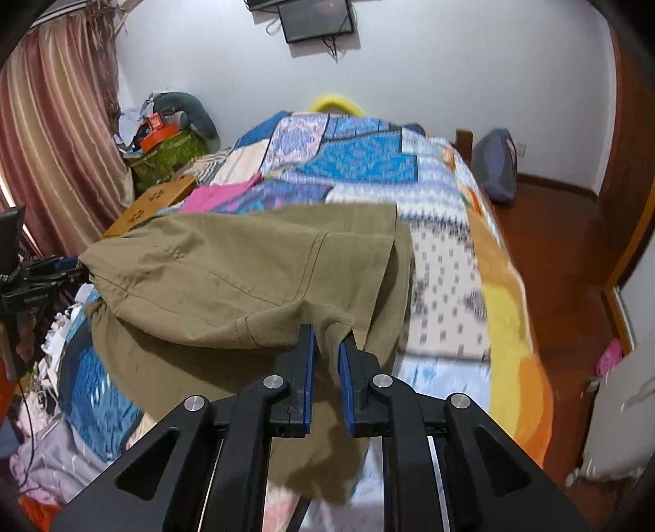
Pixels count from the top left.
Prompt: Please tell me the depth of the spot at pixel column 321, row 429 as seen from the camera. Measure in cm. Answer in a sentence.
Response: The spot at pixel column 321, row 429 appears at a camera distance of 15.5 centimetres.

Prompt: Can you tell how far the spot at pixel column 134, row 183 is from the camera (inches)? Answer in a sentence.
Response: The spot at pixel column 134, row 183 appears at a camera distance of 57.3 inches.

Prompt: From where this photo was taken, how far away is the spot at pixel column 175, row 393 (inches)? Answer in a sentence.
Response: The spot at pixel column 175, row 393 has a depth from the camera of 6.4 inches.

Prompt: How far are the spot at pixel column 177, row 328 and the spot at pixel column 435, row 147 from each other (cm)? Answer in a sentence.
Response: The estimated distance from the spot at pixel column 435, row 147 to the spot at pixel column 177, row 328 is 63.4 centimetres.

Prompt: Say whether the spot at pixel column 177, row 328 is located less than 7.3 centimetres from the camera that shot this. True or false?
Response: False.

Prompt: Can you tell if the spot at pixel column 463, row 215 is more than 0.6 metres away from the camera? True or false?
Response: False.

